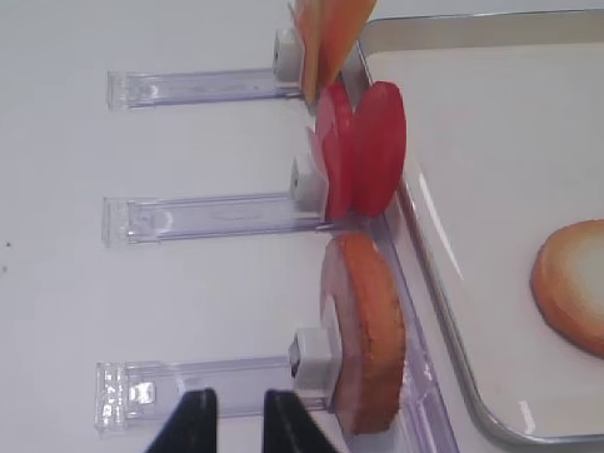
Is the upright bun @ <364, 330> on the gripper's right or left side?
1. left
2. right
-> 2.
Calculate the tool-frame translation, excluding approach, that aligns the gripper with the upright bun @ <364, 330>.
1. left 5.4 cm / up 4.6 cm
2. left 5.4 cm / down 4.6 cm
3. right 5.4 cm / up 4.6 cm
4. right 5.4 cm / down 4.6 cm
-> 4.
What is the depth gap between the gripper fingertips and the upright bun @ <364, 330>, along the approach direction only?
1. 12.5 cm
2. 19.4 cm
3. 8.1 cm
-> 1.
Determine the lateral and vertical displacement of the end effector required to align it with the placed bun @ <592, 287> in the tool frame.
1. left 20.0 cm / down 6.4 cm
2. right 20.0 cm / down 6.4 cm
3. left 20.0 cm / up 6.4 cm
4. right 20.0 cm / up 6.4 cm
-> 2.
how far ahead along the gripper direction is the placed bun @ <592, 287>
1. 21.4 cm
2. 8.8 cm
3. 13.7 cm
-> 1.
